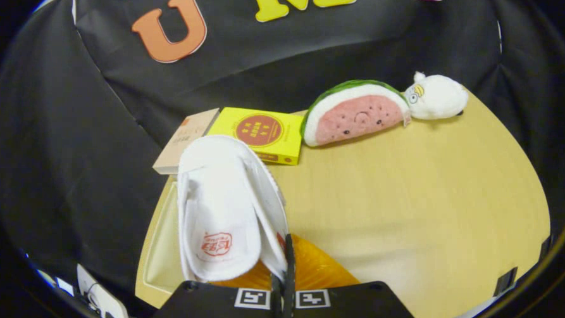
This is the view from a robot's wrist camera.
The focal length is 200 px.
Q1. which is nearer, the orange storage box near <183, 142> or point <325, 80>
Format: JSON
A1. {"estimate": "orange storage box near <183, 142>"}

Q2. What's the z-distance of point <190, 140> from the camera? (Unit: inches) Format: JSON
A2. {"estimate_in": 23}

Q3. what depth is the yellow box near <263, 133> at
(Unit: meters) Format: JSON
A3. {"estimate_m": 0.56}

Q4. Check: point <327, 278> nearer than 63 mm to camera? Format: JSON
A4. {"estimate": false}

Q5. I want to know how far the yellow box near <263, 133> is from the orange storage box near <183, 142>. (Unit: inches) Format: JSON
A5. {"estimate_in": 10}

